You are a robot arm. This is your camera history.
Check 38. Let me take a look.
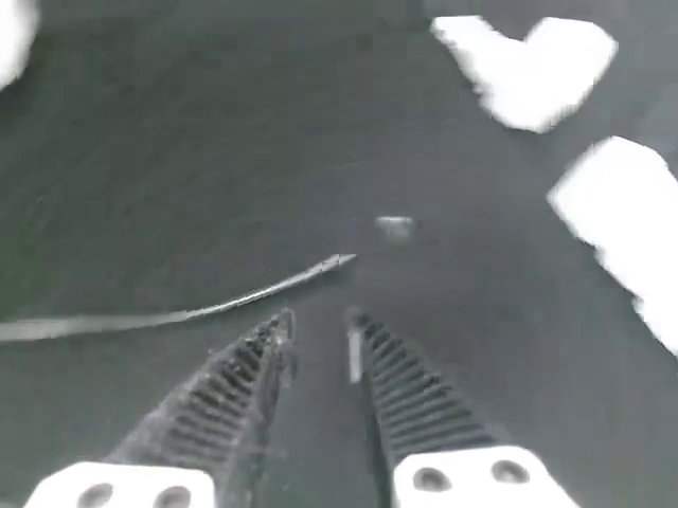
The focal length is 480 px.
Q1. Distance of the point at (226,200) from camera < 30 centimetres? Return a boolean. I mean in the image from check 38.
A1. True

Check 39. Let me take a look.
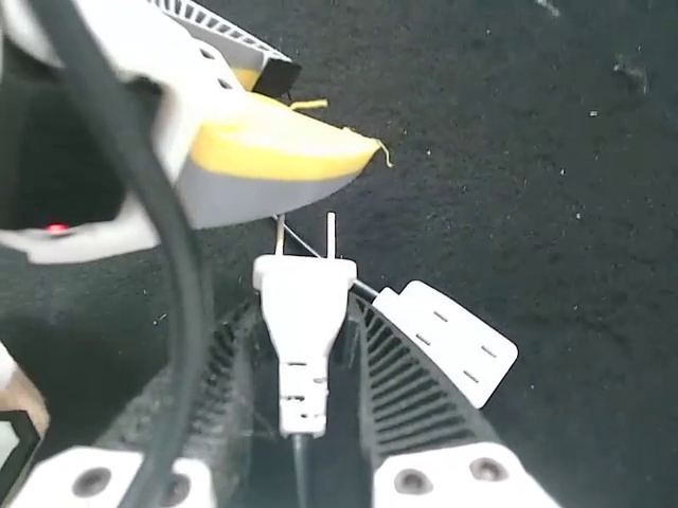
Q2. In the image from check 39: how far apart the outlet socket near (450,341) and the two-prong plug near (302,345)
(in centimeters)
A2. Roughly 9.0 centimetres.

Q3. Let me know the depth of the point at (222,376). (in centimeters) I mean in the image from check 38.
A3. The depth is 9.8 centimetres.

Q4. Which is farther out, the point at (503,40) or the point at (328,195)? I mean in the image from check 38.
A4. The point at (503,40) sits farther back.

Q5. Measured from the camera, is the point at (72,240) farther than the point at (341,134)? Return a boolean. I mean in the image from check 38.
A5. False

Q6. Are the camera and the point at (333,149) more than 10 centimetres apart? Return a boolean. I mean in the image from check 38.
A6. True

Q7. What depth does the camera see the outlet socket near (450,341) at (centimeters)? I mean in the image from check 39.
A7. Its depth is about 18.6 centimetres.

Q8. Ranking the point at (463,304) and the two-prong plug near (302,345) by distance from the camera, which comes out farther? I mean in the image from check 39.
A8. It would be the point at (463,304).

